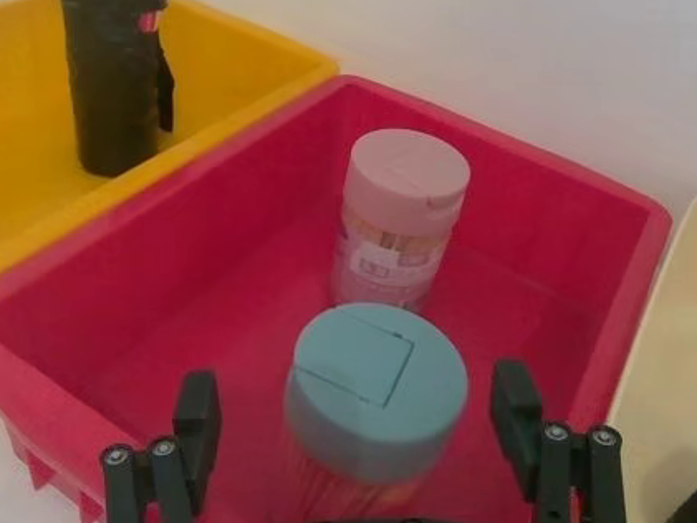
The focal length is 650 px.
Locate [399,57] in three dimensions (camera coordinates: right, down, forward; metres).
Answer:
(0.032, -0.129, 0.409)

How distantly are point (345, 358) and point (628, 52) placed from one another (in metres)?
0.255

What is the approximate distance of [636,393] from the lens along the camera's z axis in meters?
0.308

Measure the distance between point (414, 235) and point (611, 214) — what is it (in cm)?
10.4

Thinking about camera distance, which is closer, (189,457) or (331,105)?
(189,457)

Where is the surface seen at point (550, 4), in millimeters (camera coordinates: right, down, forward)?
(108, -138, 346)

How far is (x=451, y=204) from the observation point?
10.22 inches

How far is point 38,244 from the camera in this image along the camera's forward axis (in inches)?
8.52

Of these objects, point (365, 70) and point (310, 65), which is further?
point (365, 70)

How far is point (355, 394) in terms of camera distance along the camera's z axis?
17.3 centimetres

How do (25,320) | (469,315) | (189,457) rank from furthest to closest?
(469,315)
(25,320)
(189,457)

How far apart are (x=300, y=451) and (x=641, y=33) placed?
27.8 cm

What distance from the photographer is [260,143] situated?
0.290 metres

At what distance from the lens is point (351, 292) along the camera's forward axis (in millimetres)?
292

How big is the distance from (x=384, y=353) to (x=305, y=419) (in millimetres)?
29

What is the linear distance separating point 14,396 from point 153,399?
0.289 feet

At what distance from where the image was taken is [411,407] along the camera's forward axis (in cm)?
17.2

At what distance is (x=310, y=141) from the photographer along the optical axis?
1.081 ft

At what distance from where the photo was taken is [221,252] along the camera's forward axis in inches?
11.89

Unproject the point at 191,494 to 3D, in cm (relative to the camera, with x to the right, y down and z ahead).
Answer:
(-3.4, 5.1, 14.2)

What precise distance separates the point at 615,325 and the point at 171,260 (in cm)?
17.3

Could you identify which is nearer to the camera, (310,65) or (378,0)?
(310,65)

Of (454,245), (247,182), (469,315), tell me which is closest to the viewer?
(247,182)
